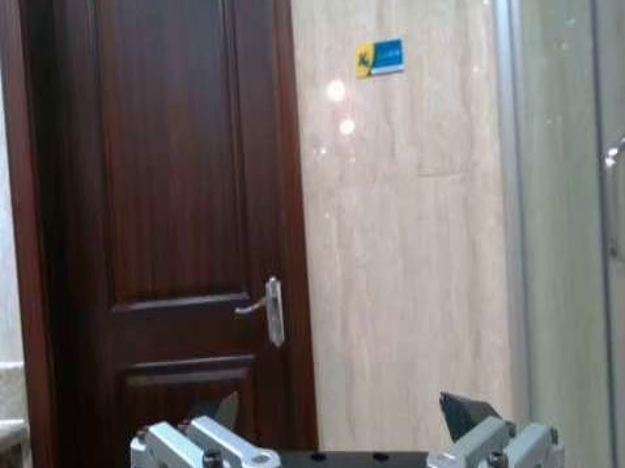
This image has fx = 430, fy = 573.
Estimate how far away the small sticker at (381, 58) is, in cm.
113.4
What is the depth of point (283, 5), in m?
1.127
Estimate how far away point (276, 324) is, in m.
1.270
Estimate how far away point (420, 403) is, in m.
1.146
